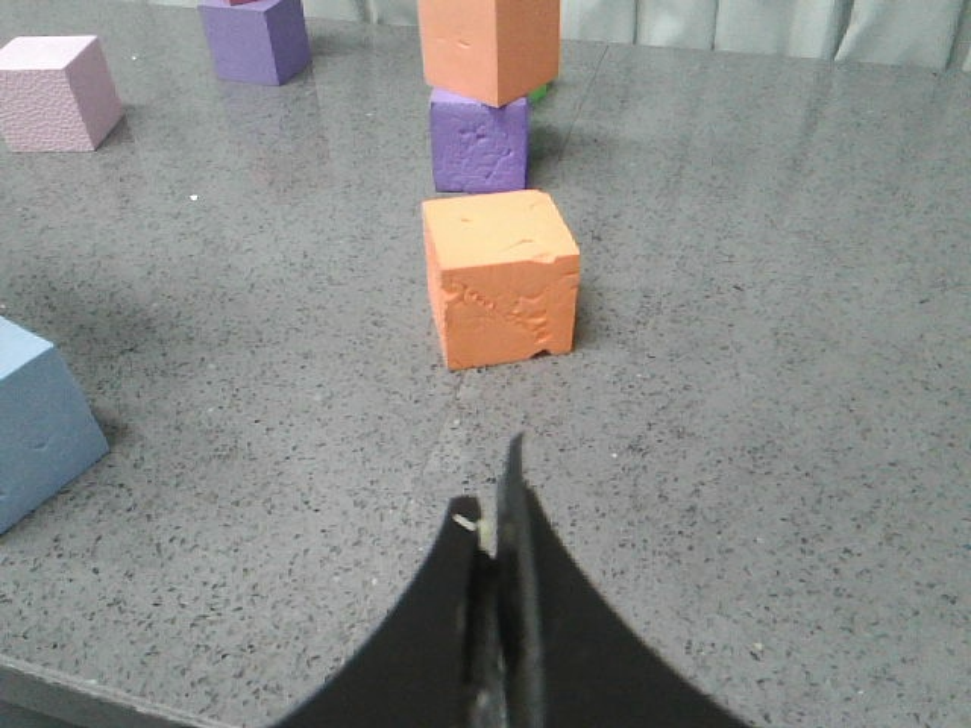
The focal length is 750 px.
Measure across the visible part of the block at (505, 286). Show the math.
True span ≈ 8.1 cm
Opposite edges: (495, 194), (513, 360)
Span in pixels = √((513 - 495)² + (360 - 194)²) = 167 px
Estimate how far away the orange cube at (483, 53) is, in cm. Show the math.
True span ≈ 8.3 cm
Opposite edges: (422, 53), (559, 53)
Span in pixels = 559 - 422 = 137 px
Distance = focal length · true span / span in pixels = 750 · 8.3 / 137 = 45.4 cm
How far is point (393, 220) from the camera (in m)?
0.462
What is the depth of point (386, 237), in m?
0.449
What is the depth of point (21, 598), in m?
0.271
